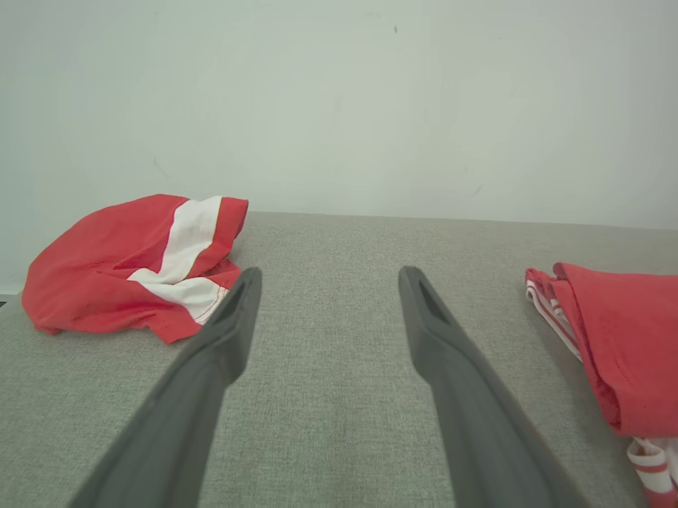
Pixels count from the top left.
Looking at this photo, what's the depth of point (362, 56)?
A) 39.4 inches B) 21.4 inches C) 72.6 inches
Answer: B
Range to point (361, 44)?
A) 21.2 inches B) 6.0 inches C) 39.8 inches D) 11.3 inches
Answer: A
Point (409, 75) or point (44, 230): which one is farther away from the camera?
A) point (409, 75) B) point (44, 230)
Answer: B
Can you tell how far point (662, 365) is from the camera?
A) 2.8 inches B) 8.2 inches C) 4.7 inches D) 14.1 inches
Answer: B
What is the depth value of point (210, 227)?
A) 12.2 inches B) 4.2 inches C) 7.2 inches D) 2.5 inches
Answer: A
